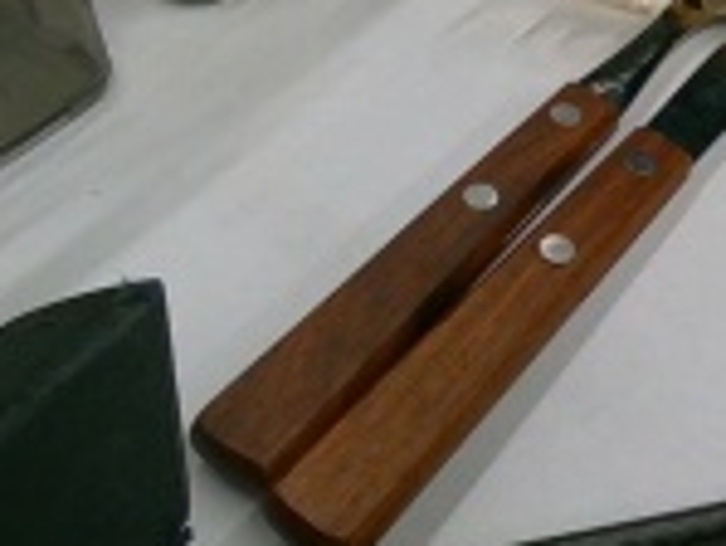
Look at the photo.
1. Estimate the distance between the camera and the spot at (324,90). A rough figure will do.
22 centimetres.
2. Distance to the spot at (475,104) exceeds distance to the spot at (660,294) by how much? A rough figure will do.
3 centimetres.
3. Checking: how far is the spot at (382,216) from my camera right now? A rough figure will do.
20 centimetres.
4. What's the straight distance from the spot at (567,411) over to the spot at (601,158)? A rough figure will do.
6 centimetres.
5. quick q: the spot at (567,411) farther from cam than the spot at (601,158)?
Nope.
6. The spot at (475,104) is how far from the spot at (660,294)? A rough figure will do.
6 centimetres.
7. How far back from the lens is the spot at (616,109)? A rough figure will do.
20 centimetres.
